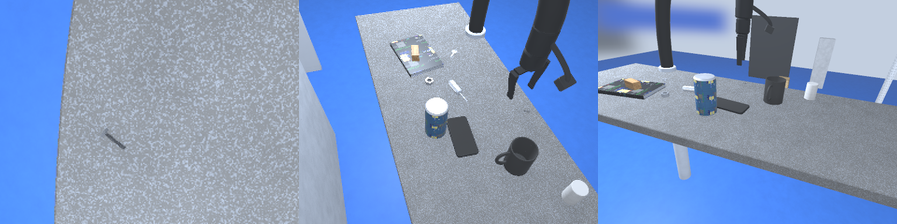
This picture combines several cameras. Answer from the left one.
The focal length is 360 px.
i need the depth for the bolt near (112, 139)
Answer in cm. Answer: 24.7cm
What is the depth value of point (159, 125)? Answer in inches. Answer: 9.7in
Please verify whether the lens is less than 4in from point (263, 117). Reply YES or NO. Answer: NO
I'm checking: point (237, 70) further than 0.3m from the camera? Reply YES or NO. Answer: NO
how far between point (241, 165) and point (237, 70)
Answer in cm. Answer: 6.7cm
